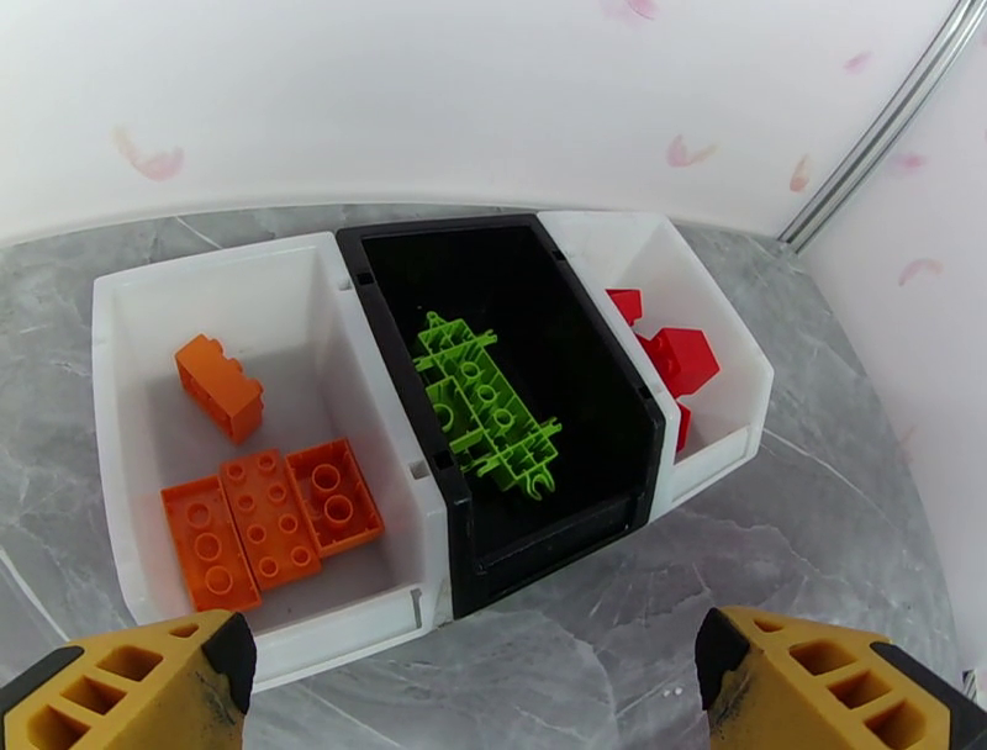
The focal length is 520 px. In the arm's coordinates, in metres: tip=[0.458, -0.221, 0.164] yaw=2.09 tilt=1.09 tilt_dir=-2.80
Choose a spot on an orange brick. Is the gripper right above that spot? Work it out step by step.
Orange brick: at (269, 517)
Going straight down, the gripper lands at: (376, 666)
Gap right in the image ≈ -0.057 m
Gap up in the image ≈ 0.063 m
Image right, in the arm's axes = (cos(yaw), sin(yaw)) = (cos(2.09), sin(2.09)) = (-0.496, 0.868)
Image up, in the arm's axes = (-sin(yaw), cos(yaw)) = (-0.868, -0.496)
Move = gap right × image right + gap up × image up = -0.057 × (-0.496, 0.868) + 0.063 × (-0.868, -0.496) = (-0.026, -0.081) m
Target = tip + move = (0.458, -0.221) + (-0.026, -0.081) = (0.432, -0.302) m
Length of the move = √((-0.026)² + (-0.081)²) = 0.085 m
Lined up (within 0.02 m)? 0.085 ≥ 0.02, so no
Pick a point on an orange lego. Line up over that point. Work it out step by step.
Orange lego: at (214, 381)
Going straight down, the gripper lands at: (376, 666)
Gap right in the image ≈ -0.095 m
Gap up in the image ≈ 0.115 m
Image right, in the arm's axes = (cos(yaw), sin(yaw)) = (cos(2.09), sin(2.09)) = (-0.496, 0.868)
Image up, in the arm's axes = (-sin(yaw), cos(yaw)) = (-0.868, -0.496)
Move = gap right × image right + gap up × image up = -0.095 × (-0.496, 0.868) + 0.115 × (-0.868, -0.496) = (-0.053, -0.140) m
Target = tip + move = (0.458, -0.221) + (-0.053, -0.140) = (0.405, -0.361) m
Length of the move = √((-0.053)² + (-0.140)²) = 0.150 m
Lined up already (within 0.02 m)? 0.150 ≥ 0.02, so no
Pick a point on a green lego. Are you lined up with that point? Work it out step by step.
Green lego: at (495, 438)
Going straight down, the gripper lands at: (376, 666)
Gap right in the image ≈ 0.050 m
Gap up in the image ≈ 0.119 m
Image right, in the arm's axes = (cos(yaw), sin(yaw)) = (cos(2.09), sin(2.09)) = (-0.496, 0.868)
Image up, in the arm's axes = (-sin(yaw), cos(yaw)) = (-0.868, -0.496)
Move = gap right × image right + gap up × image up = 0.050 × (-0.496, 0.868) + 0.119 × (-0.868, -0.496) = (-0.128, -0.016) m
Target = tip + move = (0.458, -0.221) + (-0.128, -0.016) = (0.330, -0.237) m
Length of the move = √((-0.128)² + (-0.016)²) = 0.129 m
Lined up (within 0.02 m)? 0.129 ≥ 0.02, so no
